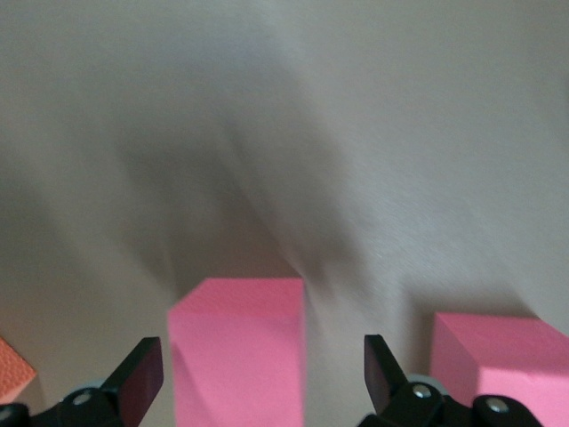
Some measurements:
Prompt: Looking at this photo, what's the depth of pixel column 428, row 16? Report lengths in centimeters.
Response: 18.5

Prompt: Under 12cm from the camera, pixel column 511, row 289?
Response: no

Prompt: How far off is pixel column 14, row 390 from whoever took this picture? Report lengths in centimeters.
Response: 21.2

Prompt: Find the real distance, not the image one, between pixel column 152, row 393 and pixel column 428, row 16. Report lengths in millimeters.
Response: 228

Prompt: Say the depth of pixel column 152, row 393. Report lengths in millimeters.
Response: 139

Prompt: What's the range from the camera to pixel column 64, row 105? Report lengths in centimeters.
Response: 20.8

